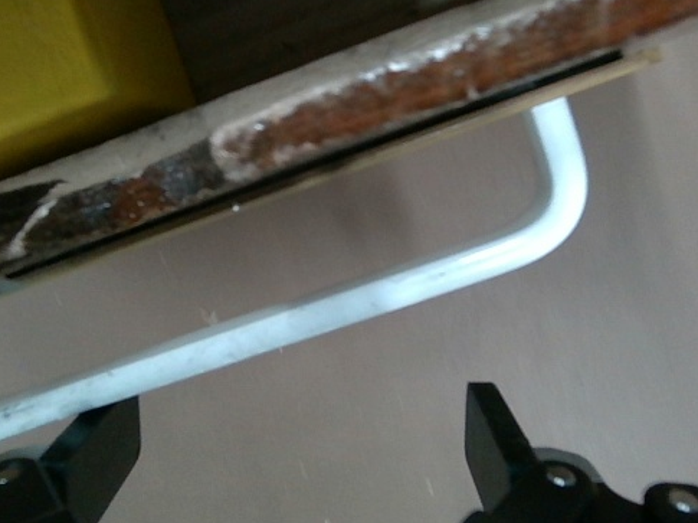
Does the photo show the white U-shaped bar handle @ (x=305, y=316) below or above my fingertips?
above
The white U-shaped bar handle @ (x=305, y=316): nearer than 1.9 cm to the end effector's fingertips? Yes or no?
no
